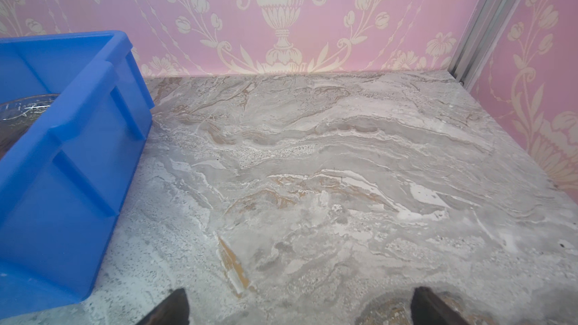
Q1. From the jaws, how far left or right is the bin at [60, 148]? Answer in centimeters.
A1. Left: 14.7 cm

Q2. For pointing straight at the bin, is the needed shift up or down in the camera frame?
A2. Up

